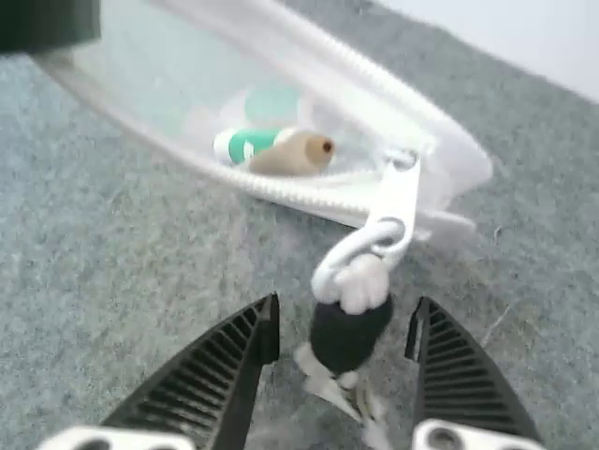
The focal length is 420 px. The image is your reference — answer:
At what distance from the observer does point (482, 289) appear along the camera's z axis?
25.2 centimetres

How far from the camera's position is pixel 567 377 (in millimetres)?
225

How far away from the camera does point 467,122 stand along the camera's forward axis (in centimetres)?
33.0

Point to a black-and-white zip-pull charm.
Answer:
[351, 323]

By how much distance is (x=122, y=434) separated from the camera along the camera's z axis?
72mm

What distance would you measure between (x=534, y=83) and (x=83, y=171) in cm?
36.8

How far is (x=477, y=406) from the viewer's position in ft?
0.280

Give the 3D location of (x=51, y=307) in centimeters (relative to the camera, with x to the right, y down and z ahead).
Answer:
(-15.7, 5.1, 26.1)

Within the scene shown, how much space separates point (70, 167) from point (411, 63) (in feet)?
0.952

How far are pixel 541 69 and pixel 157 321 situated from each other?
1.190 feet

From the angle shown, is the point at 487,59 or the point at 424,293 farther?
the point at 487,59

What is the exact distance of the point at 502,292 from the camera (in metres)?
0.251

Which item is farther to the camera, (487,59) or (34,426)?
(487,59)

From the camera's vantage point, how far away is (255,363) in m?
0.112

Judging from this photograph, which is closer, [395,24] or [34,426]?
[34,426]

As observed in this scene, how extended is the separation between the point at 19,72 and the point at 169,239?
0.243 m

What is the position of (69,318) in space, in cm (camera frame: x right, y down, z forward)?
(-14.4, 5.6, 25.7)

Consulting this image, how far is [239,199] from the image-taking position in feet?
0.965
